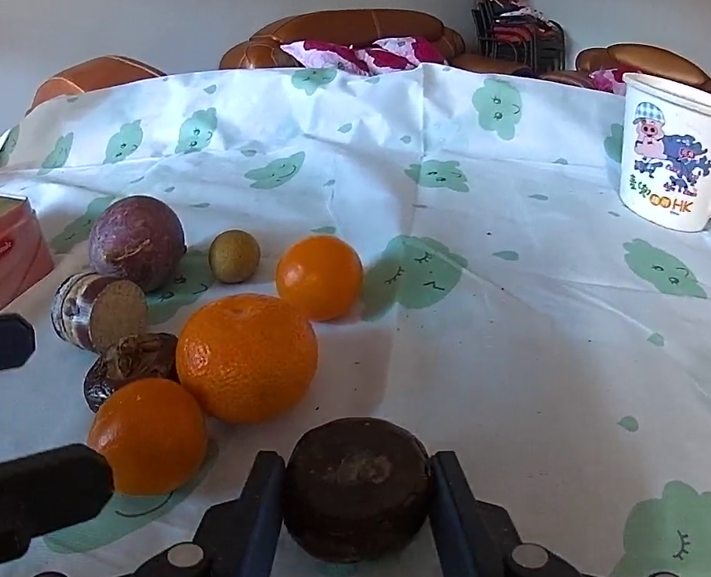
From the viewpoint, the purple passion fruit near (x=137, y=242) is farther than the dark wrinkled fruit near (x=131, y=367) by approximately 51mm.
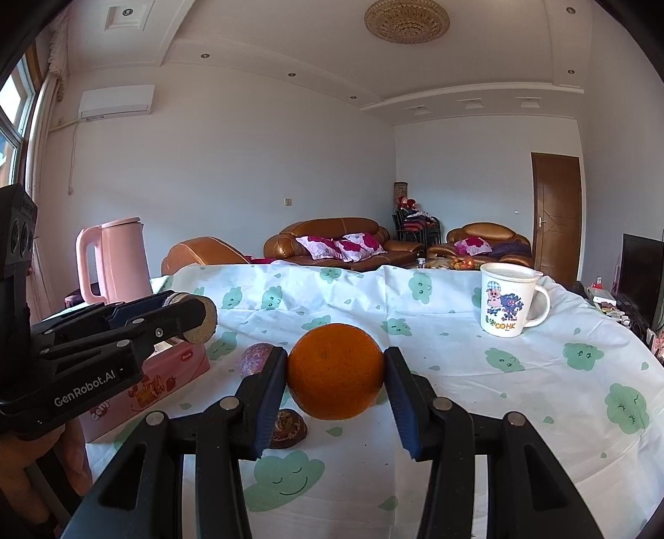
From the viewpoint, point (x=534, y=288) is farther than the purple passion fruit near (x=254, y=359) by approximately 59mm.
